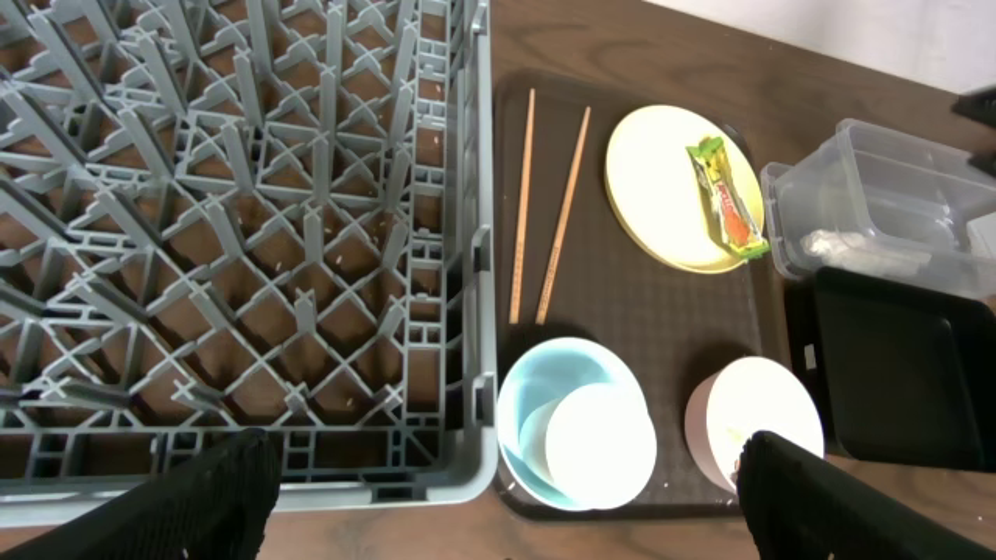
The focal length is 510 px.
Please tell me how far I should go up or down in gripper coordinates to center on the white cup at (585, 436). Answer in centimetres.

15.5 down

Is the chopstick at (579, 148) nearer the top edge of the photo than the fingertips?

yes

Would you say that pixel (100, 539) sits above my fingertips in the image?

no

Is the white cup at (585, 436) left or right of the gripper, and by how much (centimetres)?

5.3 right

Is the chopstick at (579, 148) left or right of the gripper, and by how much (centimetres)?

7.6 right

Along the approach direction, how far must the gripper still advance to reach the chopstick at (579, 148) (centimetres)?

43.2

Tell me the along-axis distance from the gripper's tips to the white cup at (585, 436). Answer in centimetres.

17.1

